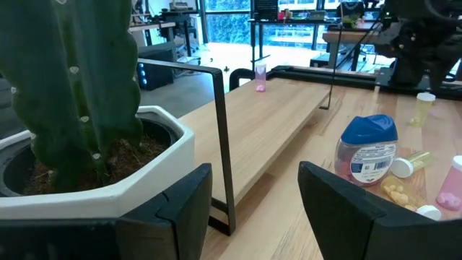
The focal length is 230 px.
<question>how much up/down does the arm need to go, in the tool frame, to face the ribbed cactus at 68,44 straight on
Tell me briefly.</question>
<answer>Moving 5.7 cm up aligns it.</answer>
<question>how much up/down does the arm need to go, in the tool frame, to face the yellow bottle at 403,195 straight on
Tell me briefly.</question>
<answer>Moving 11.4 cm down aligns it.</answer>
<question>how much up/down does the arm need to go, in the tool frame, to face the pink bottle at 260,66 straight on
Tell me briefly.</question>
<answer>Moving 1.6 cm up aligns it.</answer>
